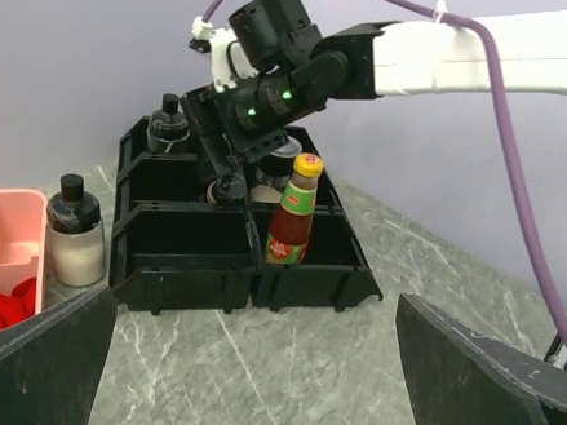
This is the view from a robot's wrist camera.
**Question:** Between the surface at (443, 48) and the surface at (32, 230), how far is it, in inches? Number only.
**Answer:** 21.0

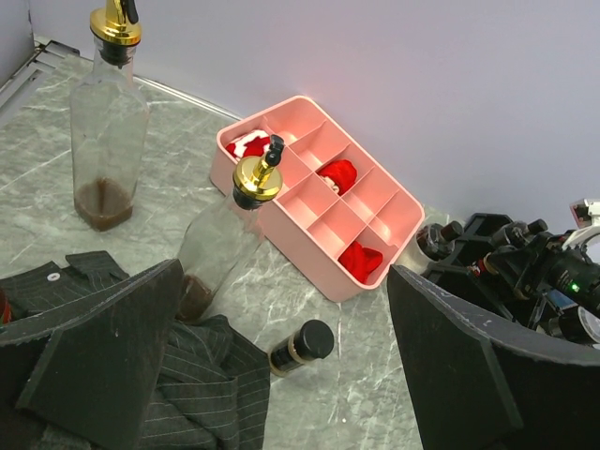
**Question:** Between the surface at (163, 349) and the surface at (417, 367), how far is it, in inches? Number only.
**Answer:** 3.4

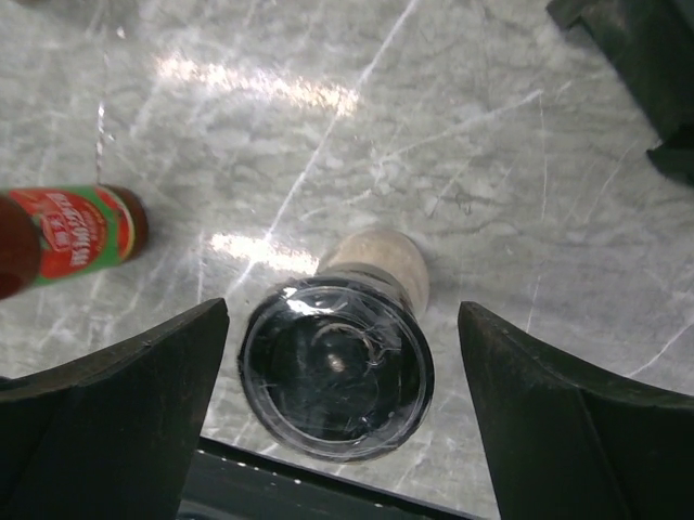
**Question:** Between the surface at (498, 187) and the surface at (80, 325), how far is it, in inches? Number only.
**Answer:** 11.6

